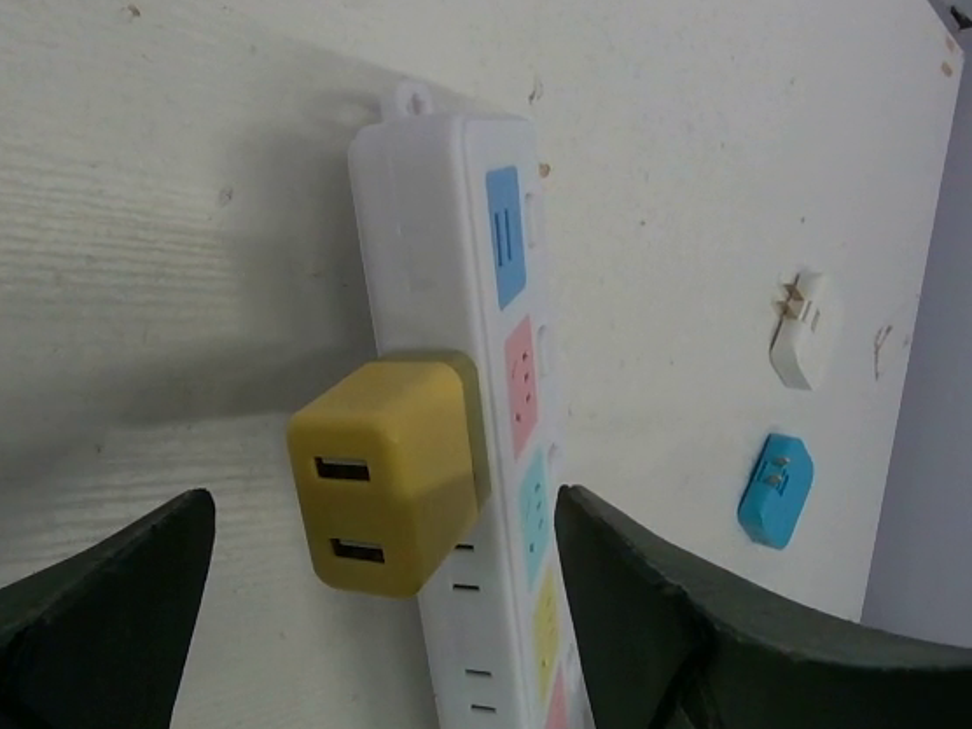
Q: What's the sideways direction that gets the gripper clear of the blue plug at 775,495?
A: Left
Q: Is 24 centimetres of forward travel too little to carry the fingertips to the point where they line up with the blue plug at 775,495?
A: No
Q: To get the yellow cube adapter at 387,451 over to the white plug at 803,347, would it have to go right or left in the image?
A: Right
Q: which direction in depth does the yellow cube adapter at 387,451 travel to get to the blue plug at 775,495: farther from the camera or closer to it?
A: Farther
Q: So to get the white plug at 803,347 to the yellow cube adapter at 387,451, are we moving it closer to the camera or farther from the camera?
A: Closer
Q: Answer down or up: on screen, which way is the blue plug at 775,495 from the white plug at 803,347?
A: Down
